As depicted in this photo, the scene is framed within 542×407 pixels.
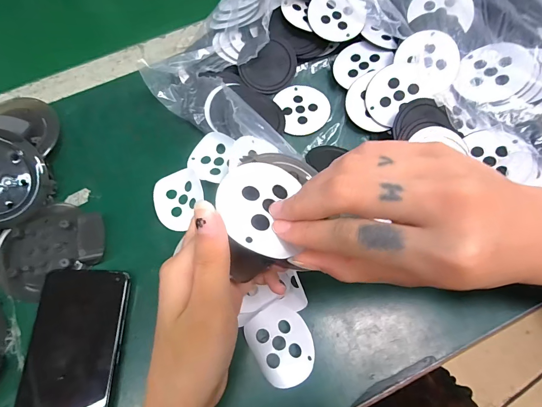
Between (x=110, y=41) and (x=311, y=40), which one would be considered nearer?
(x=311, y=40)

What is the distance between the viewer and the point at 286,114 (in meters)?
0.33

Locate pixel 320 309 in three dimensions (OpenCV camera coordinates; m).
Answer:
(0.042, 0.091, 0.263)

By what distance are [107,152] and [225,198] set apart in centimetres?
20.9

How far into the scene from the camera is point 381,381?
24.2 centimetres

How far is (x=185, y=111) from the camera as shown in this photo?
31.9 centimetres

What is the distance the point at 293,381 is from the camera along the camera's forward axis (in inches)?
9.05

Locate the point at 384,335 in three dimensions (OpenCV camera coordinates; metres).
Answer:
(0.093, 0.109, 0.253)

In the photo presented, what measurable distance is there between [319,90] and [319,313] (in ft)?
0.76

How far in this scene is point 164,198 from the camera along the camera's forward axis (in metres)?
0.29

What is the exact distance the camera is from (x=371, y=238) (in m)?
0.13

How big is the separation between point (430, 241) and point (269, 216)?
0.08 metres

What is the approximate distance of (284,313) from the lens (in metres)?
0.25

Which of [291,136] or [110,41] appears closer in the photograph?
[291,136]

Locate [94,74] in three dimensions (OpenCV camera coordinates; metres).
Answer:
(-0.201, -0.145, 0.354)

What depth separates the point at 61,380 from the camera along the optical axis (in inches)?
9.00

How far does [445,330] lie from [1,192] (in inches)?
16.06

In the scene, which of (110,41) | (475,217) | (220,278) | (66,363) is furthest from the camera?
(110,41)

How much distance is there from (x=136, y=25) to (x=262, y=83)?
0.66 metres

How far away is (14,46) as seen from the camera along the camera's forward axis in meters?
0.69

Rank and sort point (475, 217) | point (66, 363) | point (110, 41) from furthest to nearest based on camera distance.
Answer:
point (110, 41) → point (66, 363) → point (475, 217)

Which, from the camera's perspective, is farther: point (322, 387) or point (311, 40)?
point (311, 40)

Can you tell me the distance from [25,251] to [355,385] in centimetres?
31.1
